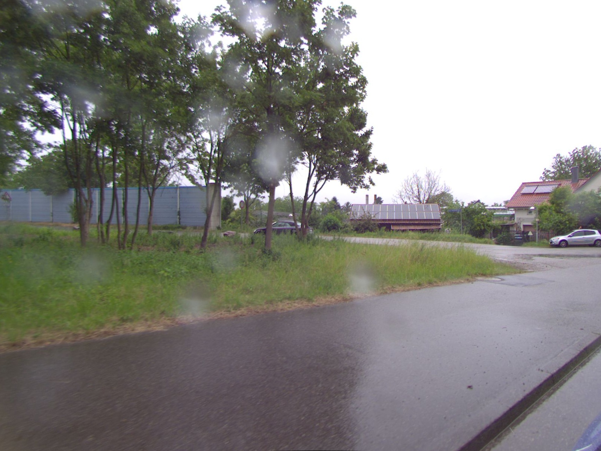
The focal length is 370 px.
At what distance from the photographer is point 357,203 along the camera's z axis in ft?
147

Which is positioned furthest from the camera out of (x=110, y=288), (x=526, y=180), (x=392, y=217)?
(x=526, y=180)

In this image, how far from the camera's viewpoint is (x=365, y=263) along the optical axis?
9.51 metres

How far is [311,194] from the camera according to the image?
21.3 m

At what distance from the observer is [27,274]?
631cm

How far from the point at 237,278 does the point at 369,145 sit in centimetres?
1299

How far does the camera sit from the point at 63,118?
11721 millimetres

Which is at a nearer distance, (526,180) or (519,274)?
(519,274)

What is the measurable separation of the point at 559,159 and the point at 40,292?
92.3 metres

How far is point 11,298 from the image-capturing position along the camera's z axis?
17.1 feet

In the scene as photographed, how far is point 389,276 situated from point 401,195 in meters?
40.3

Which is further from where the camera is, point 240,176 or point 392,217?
point 392,217

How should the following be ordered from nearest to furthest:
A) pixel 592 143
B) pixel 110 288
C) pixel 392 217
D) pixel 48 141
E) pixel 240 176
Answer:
pixel 110 288 < pixel 48 141 < pixel 240 176 < pixel 392 217 < pixel 592 143

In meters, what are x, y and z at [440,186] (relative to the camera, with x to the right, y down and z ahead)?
(16.81, -4.54, 43.86)

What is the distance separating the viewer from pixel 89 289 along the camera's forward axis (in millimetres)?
5921

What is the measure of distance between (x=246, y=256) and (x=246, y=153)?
30.4 meters

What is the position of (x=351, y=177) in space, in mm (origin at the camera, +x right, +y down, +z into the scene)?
(2565, -2303, 18536)

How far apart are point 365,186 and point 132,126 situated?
12660mm

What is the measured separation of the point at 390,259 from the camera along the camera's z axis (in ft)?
32.4

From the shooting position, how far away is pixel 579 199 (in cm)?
3468

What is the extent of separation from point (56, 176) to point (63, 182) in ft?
4.04

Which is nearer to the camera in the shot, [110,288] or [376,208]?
[110,288]

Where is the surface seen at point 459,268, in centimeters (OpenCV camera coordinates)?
(420, 111, 967)
